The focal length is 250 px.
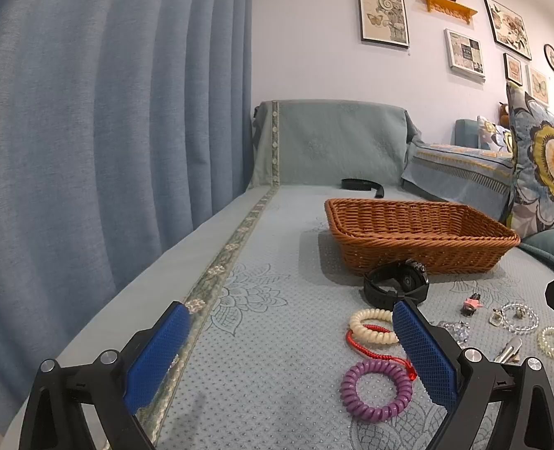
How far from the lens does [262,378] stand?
0.547 feet

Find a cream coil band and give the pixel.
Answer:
(372, 326)

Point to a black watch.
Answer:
(396, 285)

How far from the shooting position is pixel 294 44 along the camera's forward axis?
1.20 metres

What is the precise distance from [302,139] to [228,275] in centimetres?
100.3

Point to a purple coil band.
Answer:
(376,390)

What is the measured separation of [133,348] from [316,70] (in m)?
1.50

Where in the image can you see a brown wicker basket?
(420, 235)

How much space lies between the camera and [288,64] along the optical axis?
1235 millimetres

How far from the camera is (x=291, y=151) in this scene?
119.4 cm

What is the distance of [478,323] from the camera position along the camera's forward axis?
0.18m

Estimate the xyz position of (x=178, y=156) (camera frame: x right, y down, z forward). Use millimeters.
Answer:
(-257, -179, 607)

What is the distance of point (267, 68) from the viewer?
1255 mm

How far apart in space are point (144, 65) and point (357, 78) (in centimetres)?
120.7

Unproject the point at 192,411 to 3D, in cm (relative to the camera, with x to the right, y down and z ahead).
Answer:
(-6.2, 13.0, 13.5)

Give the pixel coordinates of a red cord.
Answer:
(378, 351)

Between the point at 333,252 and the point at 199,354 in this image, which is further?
the point at 333,252

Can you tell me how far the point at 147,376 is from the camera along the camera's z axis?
6.7cm

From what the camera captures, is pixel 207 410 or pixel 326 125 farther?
pixel 326 125

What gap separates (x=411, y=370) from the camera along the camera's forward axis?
15.1 cm

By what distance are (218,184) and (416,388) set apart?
84.9 cm

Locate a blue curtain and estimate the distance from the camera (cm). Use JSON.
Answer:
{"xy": [86, 145], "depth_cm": 30.2}

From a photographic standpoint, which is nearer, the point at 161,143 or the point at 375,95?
the point at 161,143
